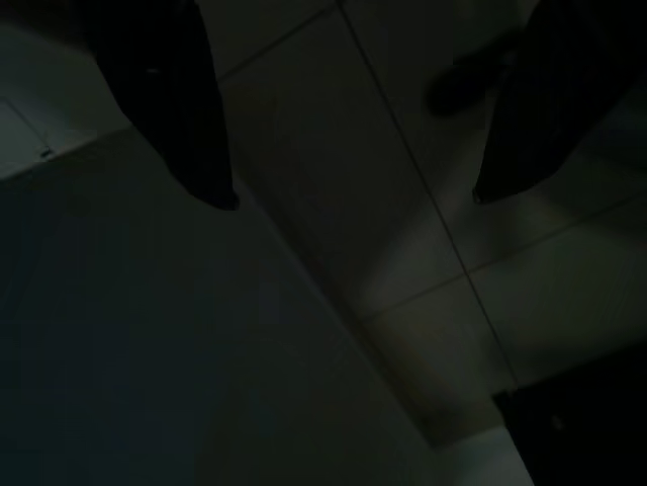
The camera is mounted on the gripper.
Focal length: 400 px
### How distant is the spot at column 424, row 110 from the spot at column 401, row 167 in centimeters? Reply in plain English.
My estimate is 10.3 centimeters.

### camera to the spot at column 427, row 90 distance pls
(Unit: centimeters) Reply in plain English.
63.1 centimeters.

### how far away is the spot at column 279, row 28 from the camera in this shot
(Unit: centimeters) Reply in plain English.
Maybe 60.3 centimeters.

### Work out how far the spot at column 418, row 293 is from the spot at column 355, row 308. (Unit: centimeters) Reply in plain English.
Roughly 13.6 centimeters in a straight line.

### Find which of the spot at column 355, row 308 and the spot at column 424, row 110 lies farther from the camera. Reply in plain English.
The spot at column 355, row 308 is the more distant one.

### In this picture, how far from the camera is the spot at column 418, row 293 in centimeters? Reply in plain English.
Approximately 83.5 centimeters.

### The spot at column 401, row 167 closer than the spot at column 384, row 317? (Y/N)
Y

